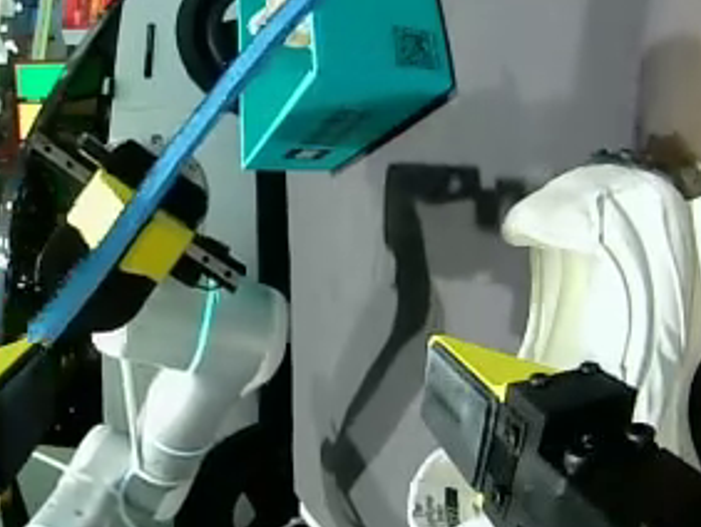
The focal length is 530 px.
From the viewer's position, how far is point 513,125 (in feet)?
1.32

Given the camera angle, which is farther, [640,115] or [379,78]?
[379,78]

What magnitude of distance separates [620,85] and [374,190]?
1.326 feet

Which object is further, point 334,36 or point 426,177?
point 426,177

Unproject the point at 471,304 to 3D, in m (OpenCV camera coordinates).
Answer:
(0.111, 0.040, 0.478)

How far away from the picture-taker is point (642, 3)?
261mm

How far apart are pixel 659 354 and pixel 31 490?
9.602ft

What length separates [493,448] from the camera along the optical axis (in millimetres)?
96

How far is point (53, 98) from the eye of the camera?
234.4cm

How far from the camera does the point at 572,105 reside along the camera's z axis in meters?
0.34

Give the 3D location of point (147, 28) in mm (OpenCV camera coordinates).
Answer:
(-1081, -1270, 2505)

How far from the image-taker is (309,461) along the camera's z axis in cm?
94.4

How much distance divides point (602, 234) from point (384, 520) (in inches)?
21.87

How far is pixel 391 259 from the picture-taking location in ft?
2.06

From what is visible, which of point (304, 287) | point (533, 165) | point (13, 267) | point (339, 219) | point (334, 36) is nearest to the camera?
point (533, 165)

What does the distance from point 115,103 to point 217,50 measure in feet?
2.12

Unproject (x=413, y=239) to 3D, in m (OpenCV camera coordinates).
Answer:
(0.070, -0.024, 0.579)

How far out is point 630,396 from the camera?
0.08 m

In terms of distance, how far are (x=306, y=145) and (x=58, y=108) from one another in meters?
2.35

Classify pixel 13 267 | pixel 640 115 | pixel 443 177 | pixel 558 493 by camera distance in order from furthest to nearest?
1. pixel 13 267
2. pixel 443 177
3. pixel 640 115
4. pixel 558 493

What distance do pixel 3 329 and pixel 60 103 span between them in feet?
4.10

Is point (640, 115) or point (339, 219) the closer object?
point (640, 115)

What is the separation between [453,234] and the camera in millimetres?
502
